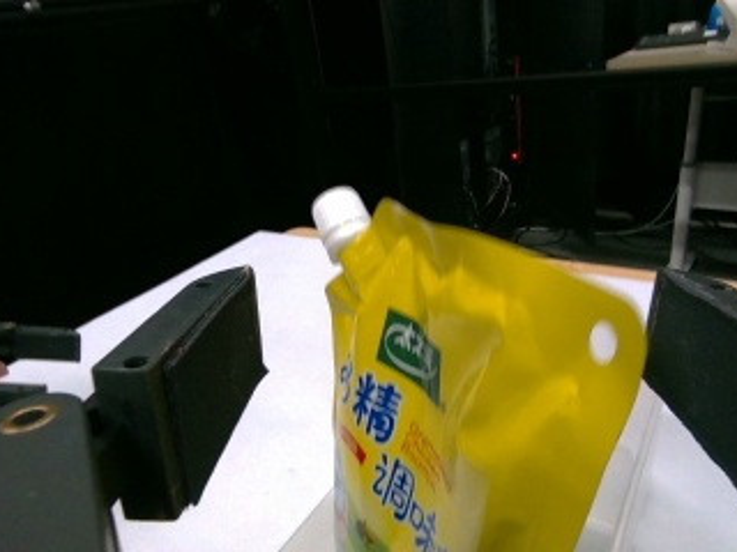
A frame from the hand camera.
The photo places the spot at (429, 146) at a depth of 158.2 cm.
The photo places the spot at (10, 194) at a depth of 105.9 cm.
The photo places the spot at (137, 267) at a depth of 127.2 cm.
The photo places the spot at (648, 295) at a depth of 43.4 cm.
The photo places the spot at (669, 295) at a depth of 8.7 cm.
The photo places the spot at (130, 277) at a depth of 126.3 cm.
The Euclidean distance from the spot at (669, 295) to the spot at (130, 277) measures 133.5 cm.
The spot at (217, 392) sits 8.2 cm from the camera.
